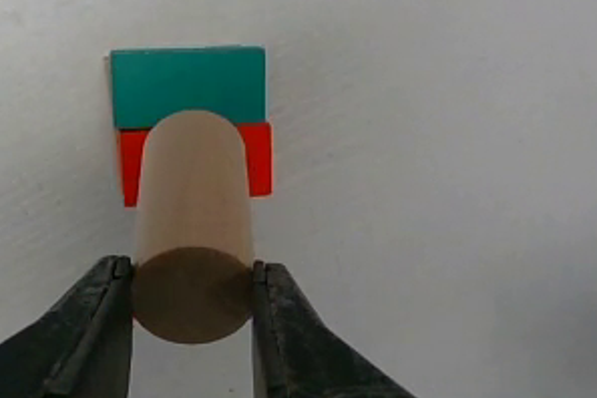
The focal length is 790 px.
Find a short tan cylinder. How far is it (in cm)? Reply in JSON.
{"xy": [193, 252], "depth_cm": 13.7}
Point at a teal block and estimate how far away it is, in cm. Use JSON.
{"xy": [159, 83], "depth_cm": 25.3}
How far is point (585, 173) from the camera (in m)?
0.327
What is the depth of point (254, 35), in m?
0.291
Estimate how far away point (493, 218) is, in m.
0.325
